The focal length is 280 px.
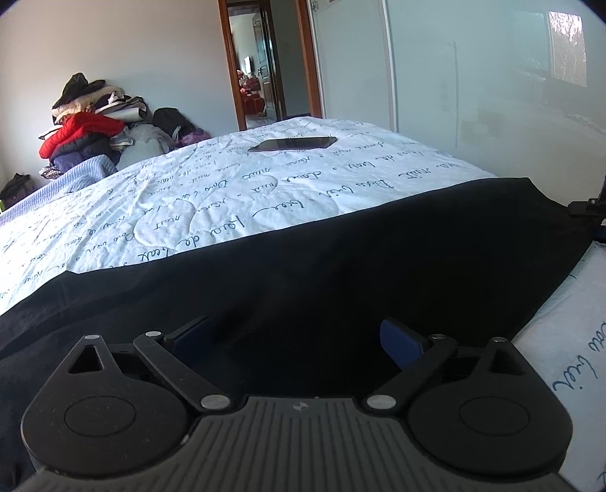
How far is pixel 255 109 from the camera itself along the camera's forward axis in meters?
3.866

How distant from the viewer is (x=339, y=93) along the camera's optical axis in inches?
49.06

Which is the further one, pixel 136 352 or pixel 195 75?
pixel 195 75

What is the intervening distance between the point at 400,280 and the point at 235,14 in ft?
15.091

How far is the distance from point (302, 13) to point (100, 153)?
158.2 cm

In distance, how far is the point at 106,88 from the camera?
1612 mm

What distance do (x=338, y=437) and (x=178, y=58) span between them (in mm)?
2731

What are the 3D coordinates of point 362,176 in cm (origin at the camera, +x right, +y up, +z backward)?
(7.4, 8.8, -31.5)

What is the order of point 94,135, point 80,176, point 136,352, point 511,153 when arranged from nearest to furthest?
point 136,352 → point 511,153 → point 80,176 → point 94,135

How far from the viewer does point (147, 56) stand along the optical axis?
1.748 m

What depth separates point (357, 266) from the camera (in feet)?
0.567

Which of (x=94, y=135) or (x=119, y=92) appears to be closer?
(x=94, y=135)

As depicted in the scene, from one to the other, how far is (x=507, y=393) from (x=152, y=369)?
0.102 m

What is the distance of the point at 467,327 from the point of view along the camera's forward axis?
0.446 ft

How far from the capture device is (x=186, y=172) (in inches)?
18.30

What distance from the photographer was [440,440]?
44 millimetres

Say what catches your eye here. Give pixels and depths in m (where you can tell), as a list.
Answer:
- dark phone (293,144): 0.497 m
- open doorway (257,87): 3.829 m
- pale wardrobe door (492,94): 0.459 m
- red jacket (79,132): 1.341 m
- black pants (341,272)

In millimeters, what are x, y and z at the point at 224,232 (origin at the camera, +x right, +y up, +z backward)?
(-72, 20, -263)
